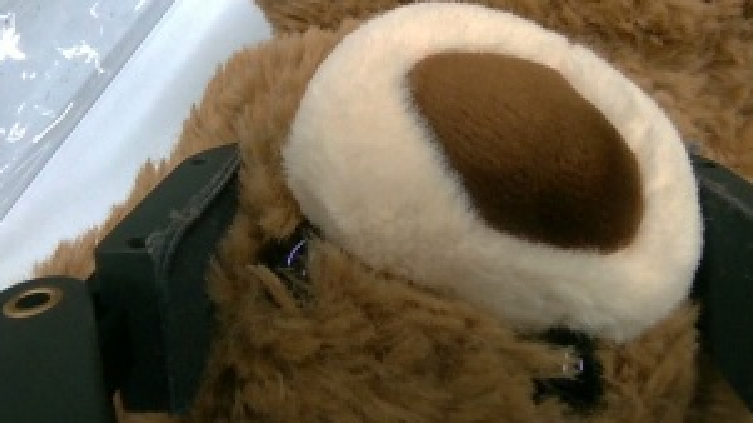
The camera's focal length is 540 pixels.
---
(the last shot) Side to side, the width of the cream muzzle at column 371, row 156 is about 6 centimeters.
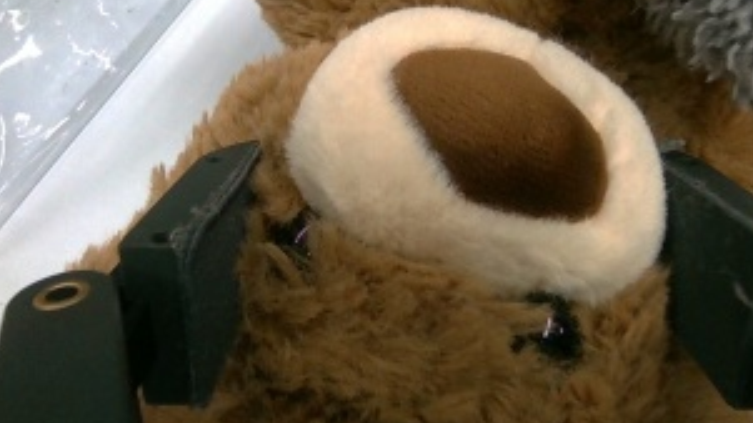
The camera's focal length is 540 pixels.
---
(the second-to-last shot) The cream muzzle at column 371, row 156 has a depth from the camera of 8 centimeters.
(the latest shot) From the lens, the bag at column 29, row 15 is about 26 centimeters away.
